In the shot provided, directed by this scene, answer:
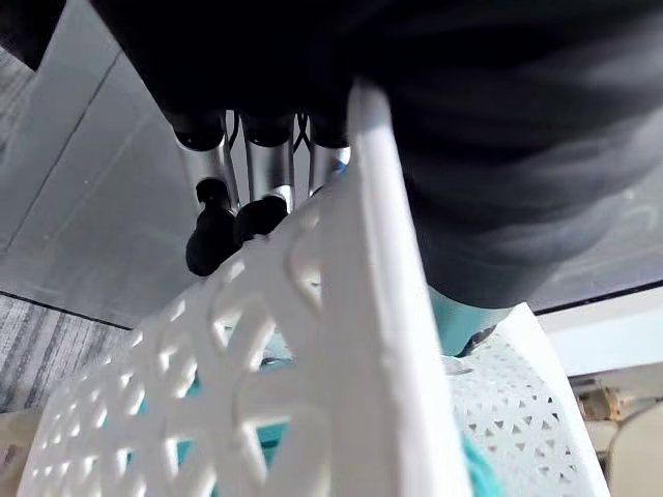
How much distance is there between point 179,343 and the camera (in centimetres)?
9.6

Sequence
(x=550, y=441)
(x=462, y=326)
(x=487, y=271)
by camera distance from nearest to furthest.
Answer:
(x=487, y=271) < (x=462, y=326) < (x=550, y=441)

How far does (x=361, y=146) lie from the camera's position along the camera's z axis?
0.200 feet

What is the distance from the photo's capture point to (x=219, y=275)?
0.295ft

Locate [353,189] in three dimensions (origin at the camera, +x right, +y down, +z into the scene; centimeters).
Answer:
(0.3, -1.3, 6.0)

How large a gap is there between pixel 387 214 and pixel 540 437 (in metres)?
0.208

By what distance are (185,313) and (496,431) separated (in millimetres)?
205

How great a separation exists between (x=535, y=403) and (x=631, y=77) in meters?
0.208

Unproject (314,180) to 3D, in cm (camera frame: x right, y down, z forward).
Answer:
(-1.1, -3.3, 13.4)

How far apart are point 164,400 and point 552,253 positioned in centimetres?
11.4

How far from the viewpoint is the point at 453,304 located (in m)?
0.107

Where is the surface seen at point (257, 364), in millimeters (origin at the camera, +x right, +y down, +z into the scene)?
(-20, 25, 74)

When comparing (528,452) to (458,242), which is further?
(528,452)

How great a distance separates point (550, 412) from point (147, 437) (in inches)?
8.36

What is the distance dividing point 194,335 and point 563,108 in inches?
3.86

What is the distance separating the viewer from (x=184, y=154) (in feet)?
0.385

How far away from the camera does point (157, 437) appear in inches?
3.48

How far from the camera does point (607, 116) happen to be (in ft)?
0.159

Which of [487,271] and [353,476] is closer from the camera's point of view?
[353,476]

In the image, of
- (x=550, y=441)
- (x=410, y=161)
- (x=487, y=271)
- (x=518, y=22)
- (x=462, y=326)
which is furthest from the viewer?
(x=550, y=441)

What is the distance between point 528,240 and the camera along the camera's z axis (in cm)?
7.6

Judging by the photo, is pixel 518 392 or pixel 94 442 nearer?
pixel 94 442

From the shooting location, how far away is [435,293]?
0.339 ft
